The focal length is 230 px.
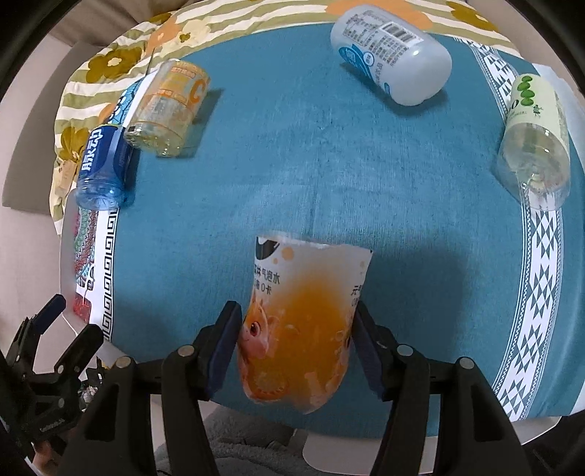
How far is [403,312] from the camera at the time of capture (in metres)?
0.127

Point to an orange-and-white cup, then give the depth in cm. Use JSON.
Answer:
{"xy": [304, 322], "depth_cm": 8.5}

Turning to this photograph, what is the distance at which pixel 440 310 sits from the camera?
0.394ft

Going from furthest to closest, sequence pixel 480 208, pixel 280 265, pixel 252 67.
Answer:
pixel 252 67
pixel 480 208
pixel 280 265

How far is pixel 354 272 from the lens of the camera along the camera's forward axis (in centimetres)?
8.8

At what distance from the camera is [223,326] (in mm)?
87

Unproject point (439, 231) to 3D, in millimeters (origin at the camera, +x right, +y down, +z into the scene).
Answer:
(95, -11, 123)

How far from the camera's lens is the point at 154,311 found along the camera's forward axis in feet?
0.585

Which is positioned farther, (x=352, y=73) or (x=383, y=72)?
(x=352, y=73)

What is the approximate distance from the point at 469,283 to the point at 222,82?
0.278 metres

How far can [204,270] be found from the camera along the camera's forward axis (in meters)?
0.164

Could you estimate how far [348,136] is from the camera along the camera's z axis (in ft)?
0.464

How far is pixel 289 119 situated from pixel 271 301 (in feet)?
0.452

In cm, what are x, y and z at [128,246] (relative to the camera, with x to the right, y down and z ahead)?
(-17.5, -0.3, 19.3)

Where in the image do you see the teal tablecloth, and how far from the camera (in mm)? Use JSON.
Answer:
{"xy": [293, 165], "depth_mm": 151}

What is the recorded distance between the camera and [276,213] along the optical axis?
152 millimetres

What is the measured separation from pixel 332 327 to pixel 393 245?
0.073m

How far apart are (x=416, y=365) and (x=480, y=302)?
100 millimetres
